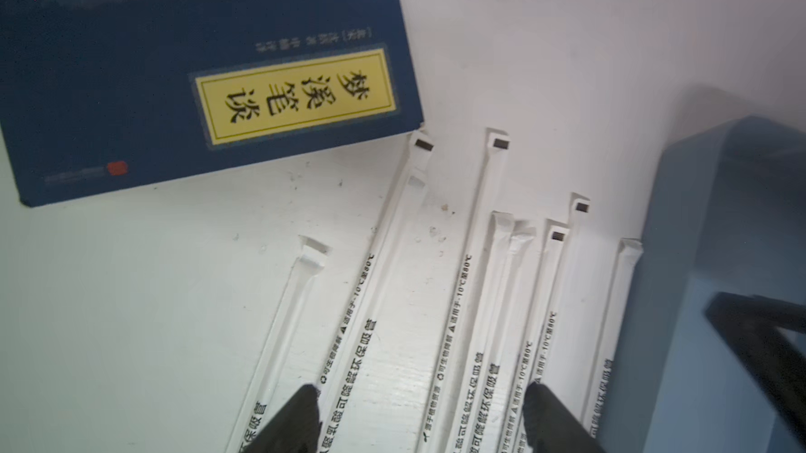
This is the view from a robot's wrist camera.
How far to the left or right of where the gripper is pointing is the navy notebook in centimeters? Left 12.0 centimeters.
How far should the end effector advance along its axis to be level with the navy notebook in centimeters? 9.6 centimeters.
